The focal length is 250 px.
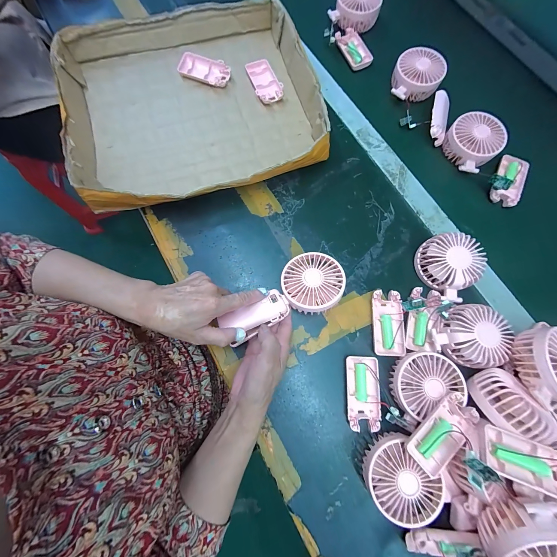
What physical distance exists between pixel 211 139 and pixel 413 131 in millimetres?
374

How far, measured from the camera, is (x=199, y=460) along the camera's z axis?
288 mm

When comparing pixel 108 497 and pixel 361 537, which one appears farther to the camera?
pixel 361 537

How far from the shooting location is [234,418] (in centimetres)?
28.1

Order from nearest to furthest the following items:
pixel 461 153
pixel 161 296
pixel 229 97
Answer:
1. pixel 161 296
2. pixel 461 153
3. pixel 229 97

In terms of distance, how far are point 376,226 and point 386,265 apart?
0.07 meters

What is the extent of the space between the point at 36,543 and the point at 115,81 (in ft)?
2.18

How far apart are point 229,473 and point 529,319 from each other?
0.47 metres

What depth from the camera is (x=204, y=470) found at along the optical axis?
27.4 centimetres

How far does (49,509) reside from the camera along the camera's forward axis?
0.17 m

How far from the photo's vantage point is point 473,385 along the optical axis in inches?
12.41

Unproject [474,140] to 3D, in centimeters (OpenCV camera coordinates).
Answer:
(32.9, -23.1, 41.2)

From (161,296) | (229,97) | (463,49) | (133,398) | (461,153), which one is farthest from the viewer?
(463,49)

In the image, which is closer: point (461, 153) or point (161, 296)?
point (161, 296)

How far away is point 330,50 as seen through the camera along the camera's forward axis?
0.51 meters

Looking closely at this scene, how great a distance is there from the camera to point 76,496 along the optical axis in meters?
0.18

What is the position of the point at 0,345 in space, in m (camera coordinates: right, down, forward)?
(-0.200, 0.048, 0.176)

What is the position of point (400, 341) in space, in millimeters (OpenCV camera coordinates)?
(176, 91, 356)

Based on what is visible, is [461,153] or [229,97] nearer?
[461,153]

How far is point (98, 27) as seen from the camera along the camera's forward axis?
17.48 inches

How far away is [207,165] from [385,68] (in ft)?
1.35

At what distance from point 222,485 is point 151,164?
490 millimetres

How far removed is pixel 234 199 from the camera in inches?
16.67
